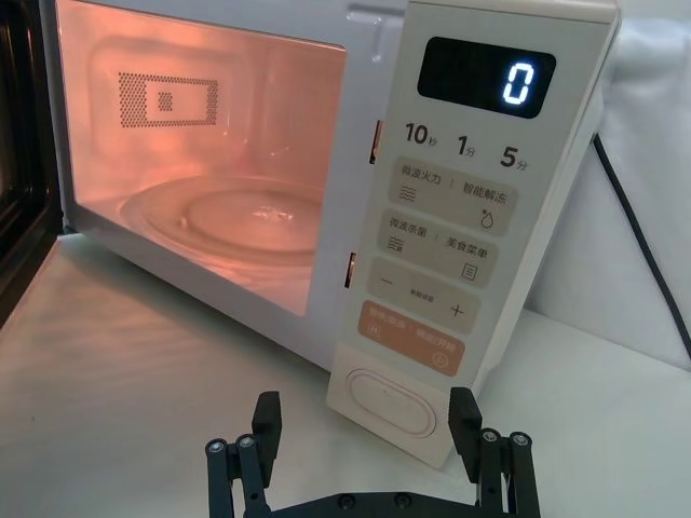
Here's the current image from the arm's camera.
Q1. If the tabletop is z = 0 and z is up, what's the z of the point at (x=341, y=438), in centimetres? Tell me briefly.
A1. Its height is 0.0 centimetres.

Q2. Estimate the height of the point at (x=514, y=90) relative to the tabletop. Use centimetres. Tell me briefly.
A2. Its height is 21.5 centimetres.

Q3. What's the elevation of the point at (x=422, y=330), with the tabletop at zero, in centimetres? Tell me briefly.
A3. Its height is 9.6 centimetres.

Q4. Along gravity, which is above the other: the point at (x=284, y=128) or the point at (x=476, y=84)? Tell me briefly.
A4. It's the point at (x=476, y=84).

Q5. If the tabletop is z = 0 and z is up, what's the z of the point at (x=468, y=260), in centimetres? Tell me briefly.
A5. Its height is 14.0 centimetres.

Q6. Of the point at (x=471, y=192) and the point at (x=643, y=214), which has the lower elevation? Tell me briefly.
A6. It's the point at (x=643, y=214).

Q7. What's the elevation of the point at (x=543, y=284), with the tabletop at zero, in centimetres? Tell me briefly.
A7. It's 3.5 centimetres up.

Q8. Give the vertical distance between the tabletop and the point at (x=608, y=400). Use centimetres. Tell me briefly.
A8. Its height is 0.0 centimetres.

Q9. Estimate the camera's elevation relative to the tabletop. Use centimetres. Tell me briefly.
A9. The camera is at 20.7 centimetres.

